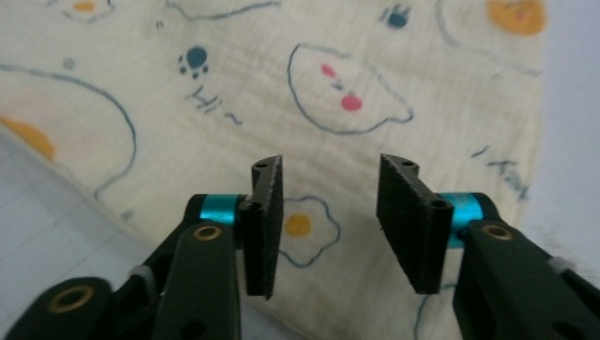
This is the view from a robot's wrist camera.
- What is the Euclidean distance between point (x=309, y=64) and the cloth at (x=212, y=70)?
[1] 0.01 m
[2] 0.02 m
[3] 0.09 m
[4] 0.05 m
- 4
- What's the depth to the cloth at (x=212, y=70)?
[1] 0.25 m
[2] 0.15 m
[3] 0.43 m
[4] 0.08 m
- 2
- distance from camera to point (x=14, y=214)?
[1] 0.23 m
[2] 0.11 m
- 2
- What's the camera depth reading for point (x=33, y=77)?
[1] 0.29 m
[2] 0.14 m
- 2
